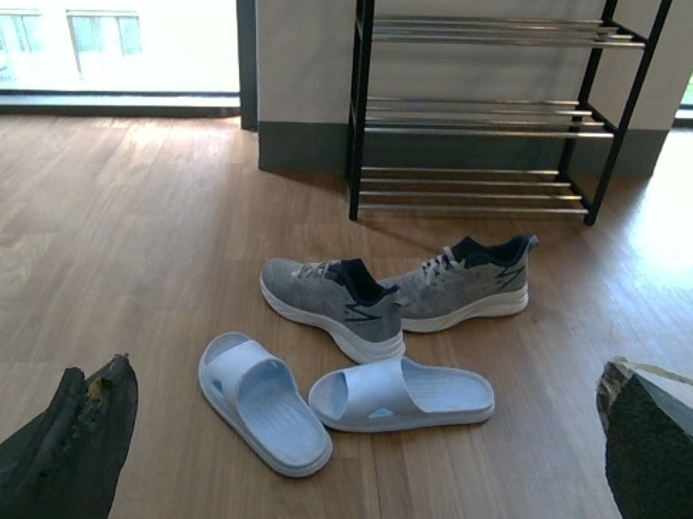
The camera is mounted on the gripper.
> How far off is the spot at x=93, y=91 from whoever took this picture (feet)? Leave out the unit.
5.6
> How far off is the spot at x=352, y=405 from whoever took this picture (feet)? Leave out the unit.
2.2
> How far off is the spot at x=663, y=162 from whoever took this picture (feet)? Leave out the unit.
4.6
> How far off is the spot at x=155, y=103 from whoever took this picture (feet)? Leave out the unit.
5.3
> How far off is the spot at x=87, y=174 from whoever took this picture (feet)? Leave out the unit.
4.2
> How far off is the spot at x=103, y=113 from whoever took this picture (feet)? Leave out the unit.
5.2
